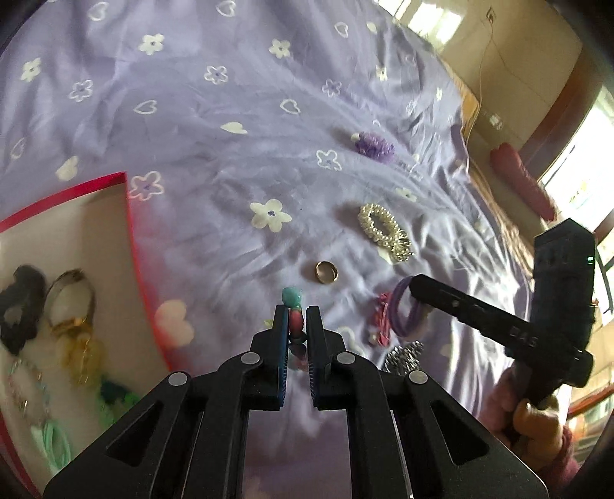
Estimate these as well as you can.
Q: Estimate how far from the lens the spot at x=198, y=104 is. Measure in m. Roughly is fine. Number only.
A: 0.29
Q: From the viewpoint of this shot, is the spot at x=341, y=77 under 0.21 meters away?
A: No
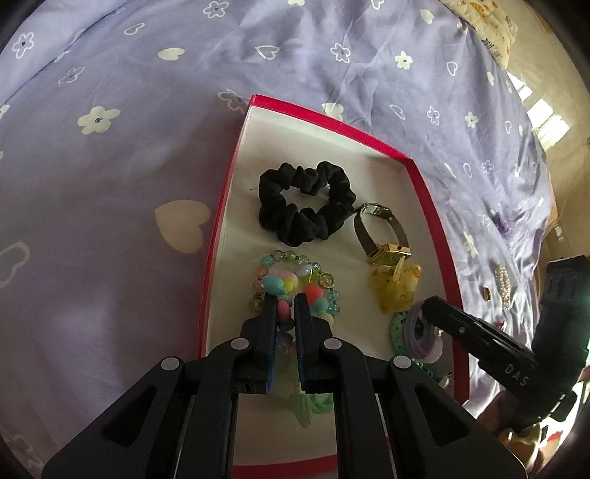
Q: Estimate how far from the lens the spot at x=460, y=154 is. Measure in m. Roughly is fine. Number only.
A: 0.39
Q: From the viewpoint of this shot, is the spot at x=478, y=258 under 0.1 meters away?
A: No
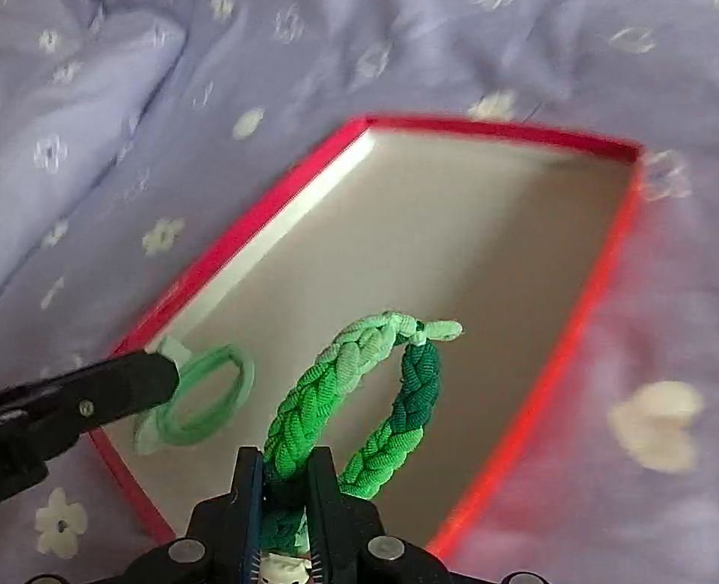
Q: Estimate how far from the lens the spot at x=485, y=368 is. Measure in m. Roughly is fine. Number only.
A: 0.19
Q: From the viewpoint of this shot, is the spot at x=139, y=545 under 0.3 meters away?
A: Yes
